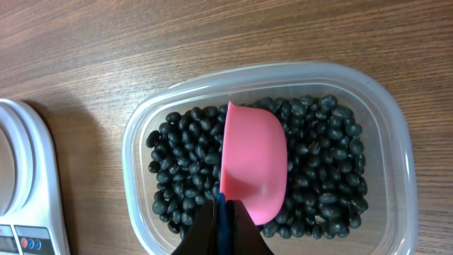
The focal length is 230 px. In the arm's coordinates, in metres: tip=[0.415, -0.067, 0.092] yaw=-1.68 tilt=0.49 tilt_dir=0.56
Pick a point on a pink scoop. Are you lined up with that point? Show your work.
Pink scoop: at (253, 176)
Where the gripper would land: (238, 193)
Gap right in the picture ~ 0.006 m
Gap up in the picture ~ 0.009 m
Picture right, in the arm's axes = (cos(yaw), sin(yaw)) = (cos(-1.68), sin(-1.68)) = (-0.109, -0.994)
Picture up, in the arm's axes = (-sin(yaw), cos(yaw)) = (0.994, -0.109)
Move = gap right * picture right + gap up * picture up = 0.006 * (-0.109, -0.994) + 0.009 * (0.994, -0.109) = (0.008, -0.007) m
Target = tip + move = (0.415, -0.067) + (0.008, -0.007) = (0.423, -0.074) m
Distance to move = sqrt(0.008**2 + (-0.007)**2) = 0.011 m
Lined up (within 0.02 m)? 0.011 < 0.02, so yes
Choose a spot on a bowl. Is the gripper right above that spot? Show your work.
Bowl: at (194, 92)
Where the gripper would land: (238, 193)
Gap right in the picture ~ -0.029 m
Gap up in the picture ~ 0.053 m
Picture right, in the arm's axes = (cos(yaw), sin(yaw)) = (cos(-1.68), sin(-1.68)) = (-0.109, -0.994)
Picture up, in the arm's axes = (-sin(yaw), cos(yaw)) = (0.994, -0.109)
Move = gap right * picture right + gap up * picture up = -0.029 * (-0.109, -0.994) + 0.053 * (0.994, -0.109) = (0.056, 0.023) m
Target = tip + move = (0.415, -0.067) + (0.056, 0.023) = (0.471, -0.044) m
Distance to move = sqrt(0.056**2 + 0.023**2) = 0.061 m
Lined up (within 0.02 m)? 0.061 >= 0.02, so no
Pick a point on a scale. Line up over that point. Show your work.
Scale: at (32, 223)
Where the gripper would land: (238, 193)
Gap right in the picture ~ -0.279 m
Gap up in the picture ~ -0.093 m
Picture right, in the arm's axes = (cos(yaw), sin(yaw)) = (cos(-1.68), sin(-1.68)) = (-0.109, -0.994)
Picture up, in the arm's axes = (-sin(yaw), cos(yaw)) = (0.994, -0.109)
Move = gap right * picture right + gap up * picture up = -0.279 * (-0.109, -0.994) + (-0.093) * (0.994, -0.109) = (-0.062, 0.287) m
Target = tip + move = (0.415, -0.067) + (-0.062, 0.287) = (0.353, 0.220) m
Distance to move = sqrt((-0.062)**2 + 0.287**2) = 0.294 m
Lined up already (within 0.02 m)? 0.294 >= 0.02, so no
